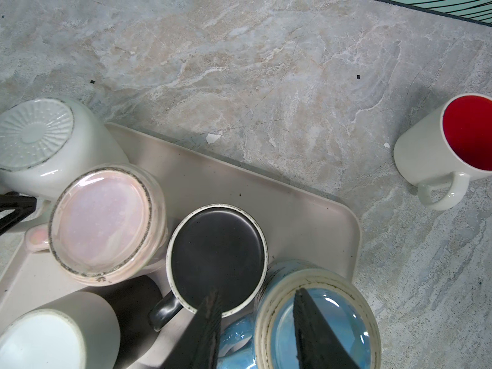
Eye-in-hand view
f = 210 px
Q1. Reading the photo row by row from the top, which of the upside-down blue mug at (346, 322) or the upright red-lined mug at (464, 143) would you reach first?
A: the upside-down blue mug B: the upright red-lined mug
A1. B: the upright red-lined mug

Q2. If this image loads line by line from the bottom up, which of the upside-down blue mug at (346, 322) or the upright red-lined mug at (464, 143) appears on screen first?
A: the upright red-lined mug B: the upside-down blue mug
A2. B: the upside-down blue mug

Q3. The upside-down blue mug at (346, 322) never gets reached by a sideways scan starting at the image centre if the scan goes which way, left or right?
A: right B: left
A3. B: left

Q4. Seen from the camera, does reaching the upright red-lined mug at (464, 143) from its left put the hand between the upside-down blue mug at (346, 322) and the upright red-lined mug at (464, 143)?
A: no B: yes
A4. B: yes

